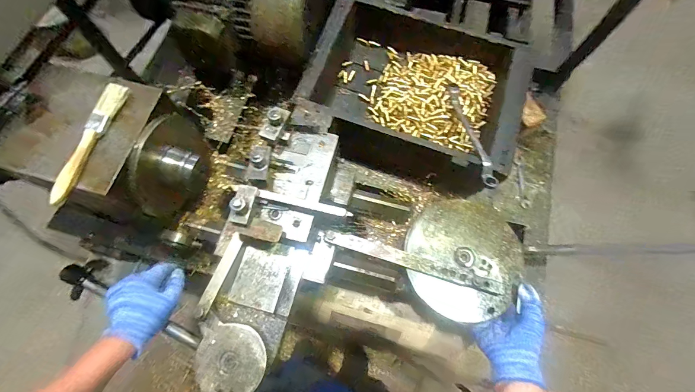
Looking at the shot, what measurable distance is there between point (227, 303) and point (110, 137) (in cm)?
27.7

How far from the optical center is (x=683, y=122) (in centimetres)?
137.8

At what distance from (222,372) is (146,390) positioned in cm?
110.8

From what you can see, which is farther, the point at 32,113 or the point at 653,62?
the point at 653,62

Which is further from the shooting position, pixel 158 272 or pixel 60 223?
pixel 60 223

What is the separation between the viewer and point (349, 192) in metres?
0.566

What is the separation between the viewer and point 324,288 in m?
0.622

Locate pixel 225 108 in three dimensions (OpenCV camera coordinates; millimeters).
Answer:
(-249, -179, 677)

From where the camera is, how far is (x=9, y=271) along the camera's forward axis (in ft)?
3.791

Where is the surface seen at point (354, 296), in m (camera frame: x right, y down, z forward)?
(0.013, 0.187, 0.622)

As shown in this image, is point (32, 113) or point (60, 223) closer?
point (32, 113)

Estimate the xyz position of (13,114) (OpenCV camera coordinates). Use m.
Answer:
(-0.427, -0.104, 0.424)

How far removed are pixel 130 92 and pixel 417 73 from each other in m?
0.558

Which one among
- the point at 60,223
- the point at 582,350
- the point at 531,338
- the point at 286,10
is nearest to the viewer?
the point at 531,338

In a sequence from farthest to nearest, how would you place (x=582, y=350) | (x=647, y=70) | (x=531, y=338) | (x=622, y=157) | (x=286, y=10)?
(x=622, y=157)
(x=647, y=70)
(x=582, y=350)
(x=286, y=10)
(x=531, y=338)

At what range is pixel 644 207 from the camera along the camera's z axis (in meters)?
1.520

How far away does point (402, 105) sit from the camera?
2.365 feet

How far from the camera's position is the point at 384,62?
2.589 feet

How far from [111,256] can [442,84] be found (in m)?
0.796

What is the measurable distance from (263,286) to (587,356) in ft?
4.595

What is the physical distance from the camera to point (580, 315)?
1.391 m

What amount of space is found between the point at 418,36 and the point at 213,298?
0.703 meters

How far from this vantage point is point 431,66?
74.9 cm
